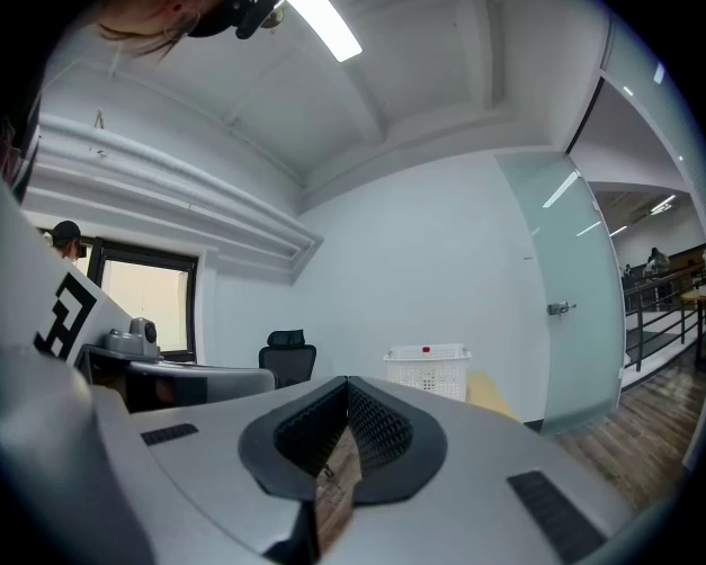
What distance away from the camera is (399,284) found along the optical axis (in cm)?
142.8

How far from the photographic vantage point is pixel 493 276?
1107mm

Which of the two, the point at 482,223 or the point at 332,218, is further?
the point at 332,218

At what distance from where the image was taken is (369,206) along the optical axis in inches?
64.52

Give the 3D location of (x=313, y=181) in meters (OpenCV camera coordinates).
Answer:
(-0.550, -1.424, 2.181)

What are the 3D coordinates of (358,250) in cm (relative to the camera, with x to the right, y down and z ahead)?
(5.4, -31.1, 163.2)

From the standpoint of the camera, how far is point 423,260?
53.61 inches

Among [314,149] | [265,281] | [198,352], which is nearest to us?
[198,352]

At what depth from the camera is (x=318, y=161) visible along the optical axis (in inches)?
83.16

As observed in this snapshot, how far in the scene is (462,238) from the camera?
1243mm

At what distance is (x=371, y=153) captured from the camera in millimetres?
1859

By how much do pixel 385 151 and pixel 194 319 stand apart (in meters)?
2.639

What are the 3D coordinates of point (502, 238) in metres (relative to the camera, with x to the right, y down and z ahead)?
(1.201, -0.369, 1.096)

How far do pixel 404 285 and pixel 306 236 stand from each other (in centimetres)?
109.7

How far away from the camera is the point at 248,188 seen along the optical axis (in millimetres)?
1515

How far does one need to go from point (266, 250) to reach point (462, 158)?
2.198 m

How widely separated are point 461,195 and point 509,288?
0.881m

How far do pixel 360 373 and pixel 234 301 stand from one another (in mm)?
1330

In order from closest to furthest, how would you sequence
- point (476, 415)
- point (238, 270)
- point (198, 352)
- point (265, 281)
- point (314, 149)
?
point (476, 415) → point (198, 352) → point (238, 270) → point (265, 281) → point (314, 149)

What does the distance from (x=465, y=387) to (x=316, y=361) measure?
1.496 meters

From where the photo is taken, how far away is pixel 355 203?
67.71 inches

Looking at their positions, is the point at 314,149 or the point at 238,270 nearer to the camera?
the point at 238,270
